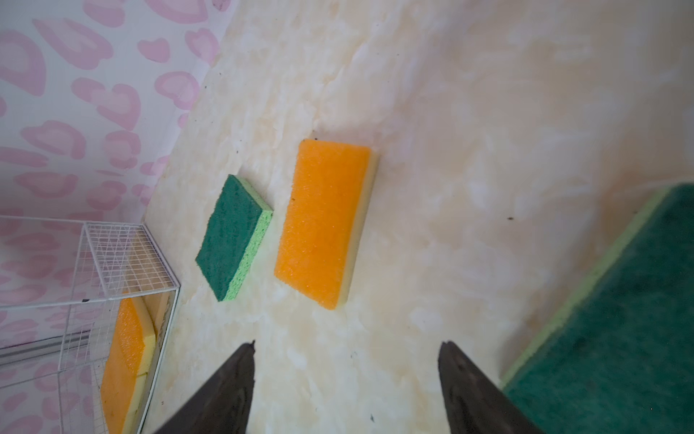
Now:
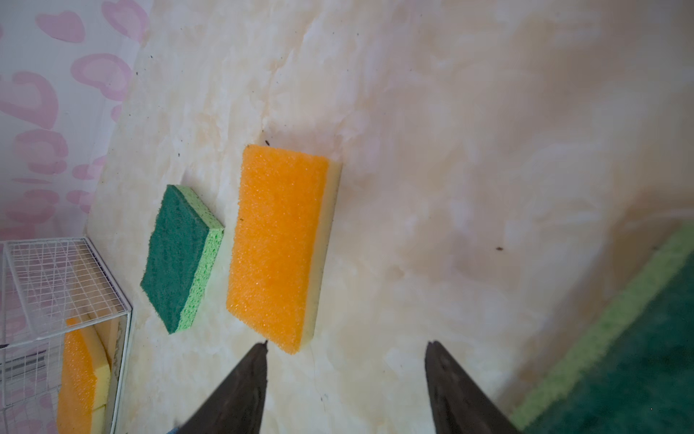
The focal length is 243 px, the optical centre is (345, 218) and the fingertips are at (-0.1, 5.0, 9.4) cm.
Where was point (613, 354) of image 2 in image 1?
[597, 290]
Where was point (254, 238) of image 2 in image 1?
[303, 213]
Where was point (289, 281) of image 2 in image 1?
[332, 247]
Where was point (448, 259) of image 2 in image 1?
[467, 229]
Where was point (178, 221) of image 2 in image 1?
[235, 204]
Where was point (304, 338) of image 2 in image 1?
[340, 298]
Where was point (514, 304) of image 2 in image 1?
[521, 264]
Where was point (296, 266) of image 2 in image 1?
[339, 235]
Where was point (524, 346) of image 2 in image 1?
[531, 298]
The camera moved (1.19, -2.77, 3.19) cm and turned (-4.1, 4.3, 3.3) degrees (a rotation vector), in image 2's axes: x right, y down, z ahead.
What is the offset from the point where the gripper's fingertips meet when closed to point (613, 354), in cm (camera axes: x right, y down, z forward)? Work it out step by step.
Same point in image 1: (597, 290)
Lens distortion: small
Corrected for the turn = (597, 290) rotated by (4.1, -4.3, -3.3) degrees = (561, 254)
Shift in y = 254 - 354 = -100 px
Pixels from centre = 254 - 218 = 36 px
Depth = (focal length × move down - pixels from centre × move ahead) / shift = (243 × (-2.77) - 36 × 3.19) / (-100) = (-673.11 - 114.84) / (-100) = -787.95 / (-100) = 7.9 cm
Right of the camera ≈ 8.7 cm
Down from the camera ≈ 4.1 cm
From the fingertips = (right, down, depth) - fingertips = (8.7, 4.1, 7.9) - (-0.1, 5.0, 9.4) = (8.8, -0.9, -1.5) cm
Between the fingers? no
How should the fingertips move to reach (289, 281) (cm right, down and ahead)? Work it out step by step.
Same point in image 1: (332, 247)
Lens distortion: small
Corrected for the turn = (332, 247) rotated by (4.1, -4.3, -3.3) degrees = (315, 231)
Shift in y = 231 - 281 = -50 px
Pixels from centre = 231 - 218 = 13 px
Depth = (focal length × move down - pixels from centre × move ahead) / shift = (243 × (-2.77) - 13 × 3.19) / (-50) = (-673.11 - 41.47) / (-50) = -714.58 / (-50) = 14.3 cm
Right of the camera ≈ -3.3 cm
Down from the camera ≈ 3.5 cm
From the fingertips = (right, down, depth) - fingertips = (-3.3, 3.5, 14.3) - (-0.1, 5.0, 9.4) = (-3.2, -1.5, 4.9) cm
Between the fingers? no
